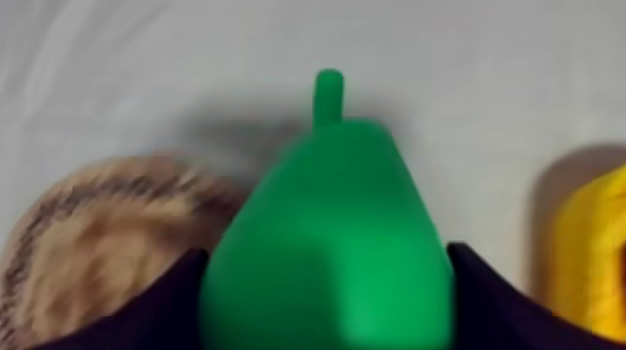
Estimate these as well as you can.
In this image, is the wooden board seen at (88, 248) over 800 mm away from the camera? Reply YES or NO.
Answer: NO
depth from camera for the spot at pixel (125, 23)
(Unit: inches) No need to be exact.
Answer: 15
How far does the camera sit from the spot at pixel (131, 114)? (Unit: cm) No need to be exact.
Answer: 38
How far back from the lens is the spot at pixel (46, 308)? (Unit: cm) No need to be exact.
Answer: 36
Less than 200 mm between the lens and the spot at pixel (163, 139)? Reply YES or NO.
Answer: NO
